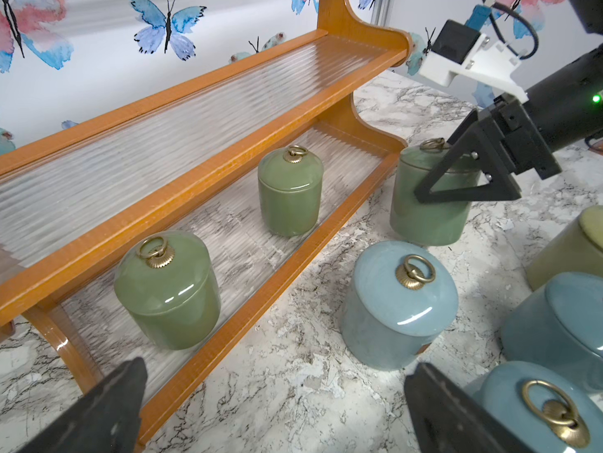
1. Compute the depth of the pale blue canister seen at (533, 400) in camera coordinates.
~16.6 cm
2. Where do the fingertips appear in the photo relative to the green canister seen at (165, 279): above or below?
below
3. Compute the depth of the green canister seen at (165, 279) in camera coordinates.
~20.7 cm
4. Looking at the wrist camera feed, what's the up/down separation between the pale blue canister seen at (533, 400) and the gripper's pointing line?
down 8.0 cm
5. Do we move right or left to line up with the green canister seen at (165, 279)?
left
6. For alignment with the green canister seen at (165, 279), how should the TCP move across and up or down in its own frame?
left 8.0 cm and down 4.6 cm
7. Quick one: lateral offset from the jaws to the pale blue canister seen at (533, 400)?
right 15.7 cm
